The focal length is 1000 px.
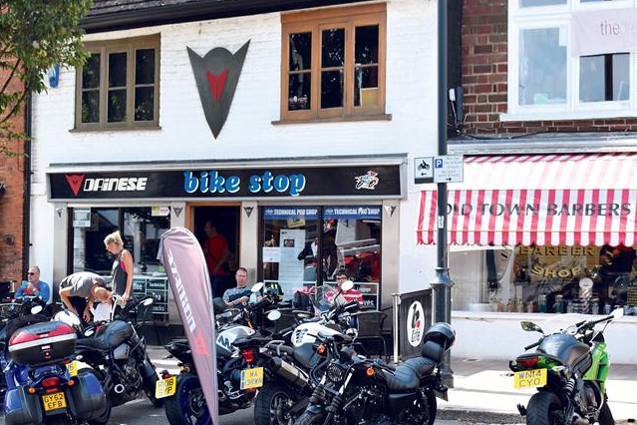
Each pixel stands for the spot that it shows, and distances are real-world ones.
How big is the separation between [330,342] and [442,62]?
4.17 meters

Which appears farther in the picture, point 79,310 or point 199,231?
point 199,231

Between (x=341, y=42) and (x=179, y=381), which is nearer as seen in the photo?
(x=179, y=381)

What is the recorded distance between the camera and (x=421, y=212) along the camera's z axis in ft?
45.9

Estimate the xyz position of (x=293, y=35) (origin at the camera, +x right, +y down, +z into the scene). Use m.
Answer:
(-0.39, -2.78, 15.64)

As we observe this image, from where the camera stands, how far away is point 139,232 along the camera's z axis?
17.0 meters

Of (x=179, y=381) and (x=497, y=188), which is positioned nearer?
(x=179, y=381)

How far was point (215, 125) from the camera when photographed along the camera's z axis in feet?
52.8

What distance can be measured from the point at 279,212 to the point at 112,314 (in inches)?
191

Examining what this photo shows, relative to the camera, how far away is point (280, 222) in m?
15.8

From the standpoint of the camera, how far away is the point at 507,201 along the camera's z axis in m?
13.5

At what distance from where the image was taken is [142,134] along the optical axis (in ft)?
55.2

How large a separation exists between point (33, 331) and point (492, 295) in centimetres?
766

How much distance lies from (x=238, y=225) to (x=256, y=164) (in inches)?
114

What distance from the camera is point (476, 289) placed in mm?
14371

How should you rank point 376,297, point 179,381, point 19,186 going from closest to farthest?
point 179,381
point 376,297
point 19,186

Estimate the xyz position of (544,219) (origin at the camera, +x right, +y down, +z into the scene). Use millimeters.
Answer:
(3014, 100, 13210)

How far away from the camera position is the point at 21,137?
573 inches

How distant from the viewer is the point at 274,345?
28.5 ft

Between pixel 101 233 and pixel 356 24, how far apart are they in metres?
5.90

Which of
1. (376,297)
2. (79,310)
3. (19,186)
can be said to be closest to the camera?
(79,310)

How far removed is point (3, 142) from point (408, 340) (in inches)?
373

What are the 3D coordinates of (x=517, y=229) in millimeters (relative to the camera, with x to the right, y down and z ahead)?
(2676, 234, 13317)
